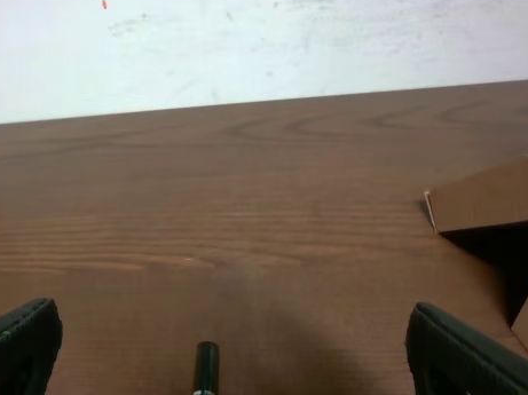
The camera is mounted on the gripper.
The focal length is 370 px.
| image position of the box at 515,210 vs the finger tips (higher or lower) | higher |
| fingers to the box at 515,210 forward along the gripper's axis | 128 millimetres |
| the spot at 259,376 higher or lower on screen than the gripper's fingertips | lower |
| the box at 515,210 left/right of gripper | right |
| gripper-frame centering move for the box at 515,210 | 176 millimetres to the right; 39 millimetres down |
